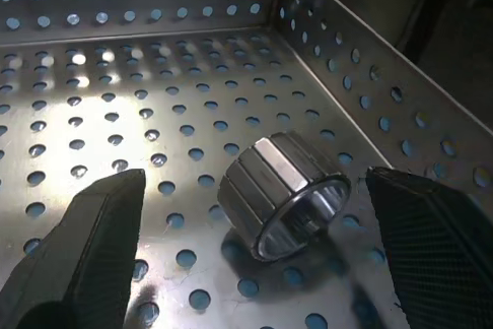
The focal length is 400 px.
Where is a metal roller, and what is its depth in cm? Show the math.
Location: (281, 195)
Endpoints: (235, 227), (329, 158)
Size in pixels = √((329 - 235)² + (227 - 158)²) = 117 px
Actual size ≈ 3.4 cm
Depth = focal length · actual size / size in pixels = 400 · 3.4 / 117 = 11.6 cm
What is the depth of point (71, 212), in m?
0.076
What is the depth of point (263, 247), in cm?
11.6
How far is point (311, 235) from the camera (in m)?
0.130
